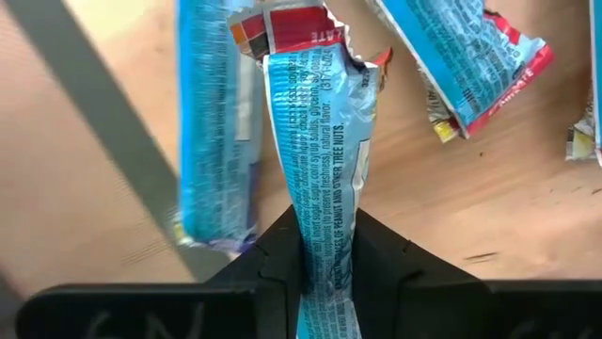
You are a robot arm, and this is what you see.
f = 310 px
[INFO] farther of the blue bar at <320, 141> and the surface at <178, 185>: the surface at <178, 185>
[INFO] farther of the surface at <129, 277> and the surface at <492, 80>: the surface at <129, 277>
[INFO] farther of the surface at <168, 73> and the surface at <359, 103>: the surface at <168, 73>
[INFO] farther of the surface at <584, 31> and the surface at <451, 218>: the surface at <451, 218>
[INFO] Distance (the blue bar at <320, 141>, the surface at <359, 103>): 1.3 centimetres
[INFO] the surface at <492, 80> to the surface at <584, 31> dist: 4.0 centimetres
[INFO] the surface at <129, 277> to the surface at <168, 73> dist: 11.7 centimetres
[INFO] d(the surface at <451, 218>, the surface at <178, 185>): 12.4 centimetres
